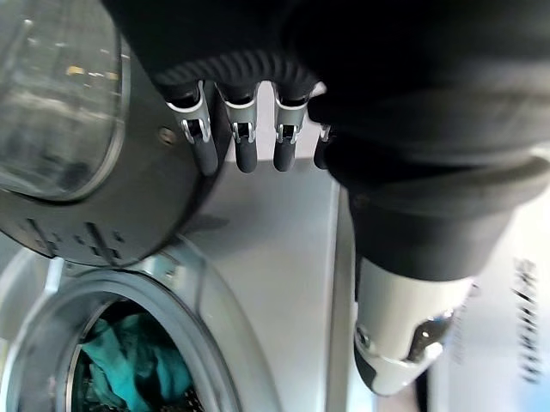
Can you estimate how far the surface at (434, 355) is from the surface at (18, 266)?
About 45.3cm apart.
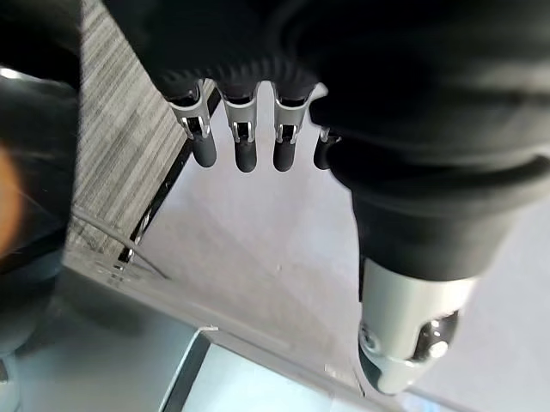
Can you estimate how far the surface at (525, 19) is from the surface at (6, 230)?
About 16.7cm apart.
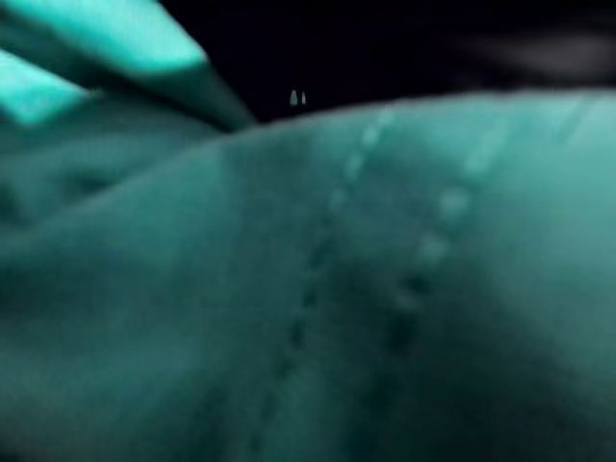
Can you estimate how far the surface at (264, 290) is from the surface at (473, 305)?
About 2.6cm apart.
